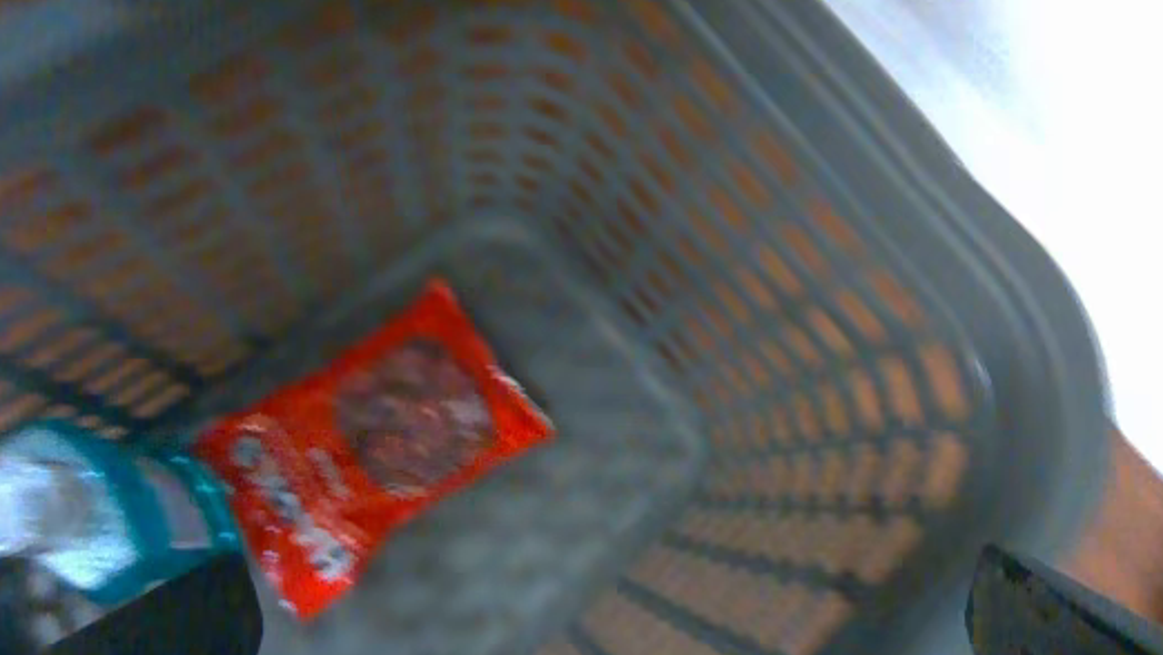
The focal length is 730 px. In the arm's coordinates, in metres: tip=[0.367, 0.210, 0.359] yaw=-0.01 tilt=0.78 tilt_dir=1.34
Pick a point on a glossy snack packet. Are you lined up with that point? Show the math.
Glossy snack packet: at (397, 424)
Where the gripper would land, going straight down: (489, 565)
Error right in the image: about -0.057 m
Error up in the image: about 0.076 m
Image right, in the arm's axes = (cos(yaw), sin(yaw)) = (cos(-0.01), sin(-0.01)) = (1.000, -0.010)
Image up, in the arm's axes = (-sin(yaw), cos(yaw)) = (0.010, 1.000)
Move = error right * image right + error up * image up = -0.057 * (1.000, -0.010) + 0.076 * (0.010, 1.000) = (-0.056, 0.077) m
Target = tip + move = (0.367, 0.210) + (-0.056, 0.077) = (0.311, 0.287) m
Length of the move = sqrt((-0.056)^2 + 0.077^2) = 0.095 m
Lined up (within 0.02 m)? 0.095 >= 0.02, so no
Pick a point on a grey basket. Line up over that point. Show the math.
Grey basket: at (284, 121)
Where the gripper would land, going straight down: (489, 565)
Error right in the image: about -0.098 m
Error up in the image: about 0.164 m
Image right, in the arm's axes = (cos(yaw), sin(yaw)) = (cos(-0.01), sin(-0.01)) = (1.000, -0.010)
Image up, in the arm's axes = (-sin(yaw), cos(yaw)) = (0.010, 1.000)
Move = error right * image right + error up * image up = -0.098 * (1.000, -0.010) + 0.164 * (0.010, 1.000) = (-0.096, 0.165) m
Target = tip + move = (0.367, 0.210) + (-0.096, 0.165) = (0.271, 0.375) m
Length of the move = sqrt((-0.096)^2 + 0.165^2) = 0.191 m
Lined up before moving (within 0.02 m)? 0.191 >= 0.02, so no
